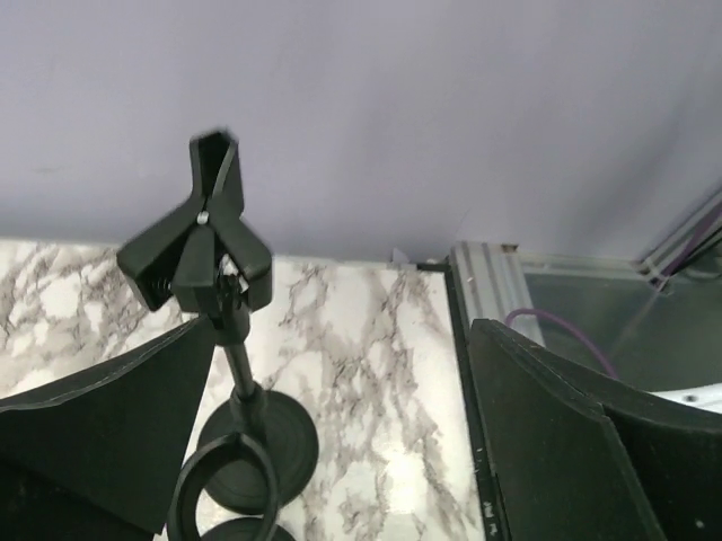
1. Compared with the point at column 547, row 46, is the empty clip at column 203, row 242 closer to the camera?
yes
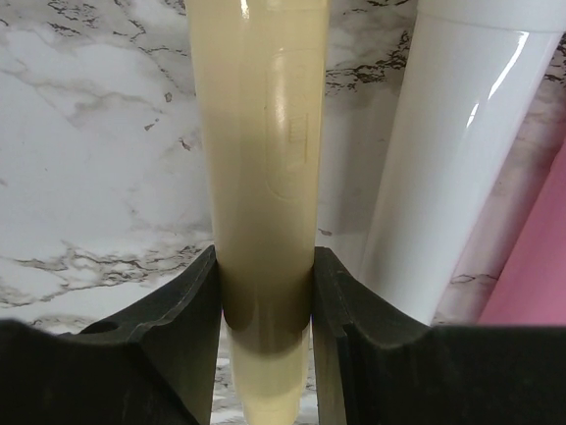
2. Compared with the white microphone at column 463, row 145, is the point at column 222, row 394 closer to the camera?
no
